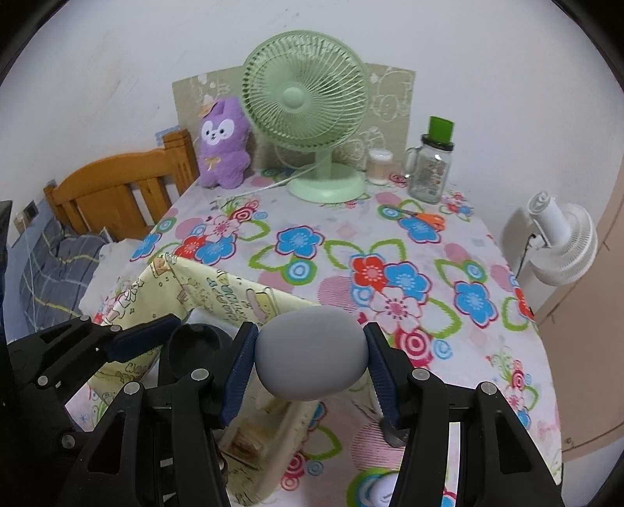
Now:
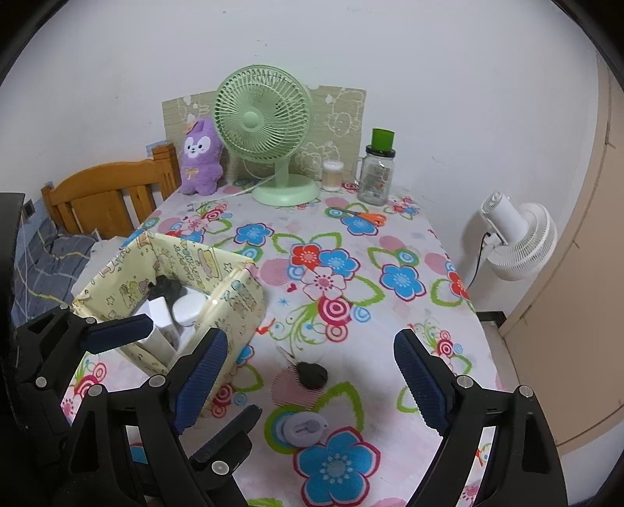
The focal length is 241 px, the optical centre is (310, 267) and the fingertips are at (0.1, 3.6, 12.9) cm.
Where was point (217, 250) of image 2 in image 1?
[276, 292]
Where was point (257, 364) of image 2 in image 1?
[331, 424]
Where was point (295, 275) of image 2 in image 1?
[361, 299]
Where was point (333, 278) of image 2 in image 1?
[405, 302]
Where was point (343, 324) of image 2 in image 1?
[425, 364]
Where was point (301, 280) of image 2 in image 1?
[370, 306]
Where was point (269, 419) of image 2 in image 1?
[352, 486]
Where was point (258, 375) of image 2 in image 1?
[335, 437]
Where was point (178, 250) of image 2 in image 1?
[214, 286]
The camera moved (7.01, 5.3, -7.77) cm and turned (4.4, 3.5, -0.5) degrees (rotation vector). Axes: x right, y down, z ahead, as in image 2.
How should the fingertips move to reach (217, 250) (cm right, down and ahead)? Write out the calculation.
In image 1: (276, 292)
Lens distortion: small
Corrected for the turn = (276, 292) rotated by (-4.4, -3.5, 0.5) degrees = (260, 311)
Disparity in y = 311 - 250 = 61 px
Pixels from centre = 311 - 267 = 44 px
Depth = (focal length × move down - pixels from centre × move ahead) / disparity = (241 × 5.3 - 44 × (-7.77)) / 61 = (1277.3 - (-341.88)) / 61 = 1619.18 / 61 = 26.5 cm
Right of the camera ≈ -10.8 cm
Down from the camera ≈ -1.9 cm
Offset = (right, down, depth) - fingertips = (-10.8, -1.9, 26.5) - (0.1, 3.6, 12.9) = (-10.9, -5.5, 13.6) cm
Between the fingers? no
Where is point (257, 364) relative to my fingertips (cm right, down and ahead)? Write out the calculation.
In image 1: (331, 424)
Lens distortion: too large to triangulate
Estimated depth ≈ 26.1 cm
Right of the camera ≈ -6.2 cm
Down from the camera ≈ 11.4 cm
Offset = (right, down, depth) - fingertips = (-6.2, 11.4, 26.1) - (0.1, 3.6, 12.9) = (-6.3, 7.8, 13.2) cm
Between the fingers? no
